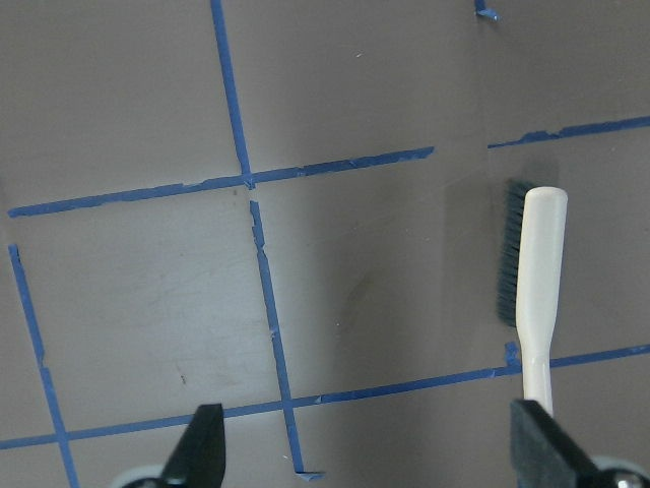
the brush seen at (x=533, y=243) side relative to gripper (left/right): right
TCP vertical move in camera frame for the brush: up
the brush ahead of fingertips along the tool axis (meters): 0.270
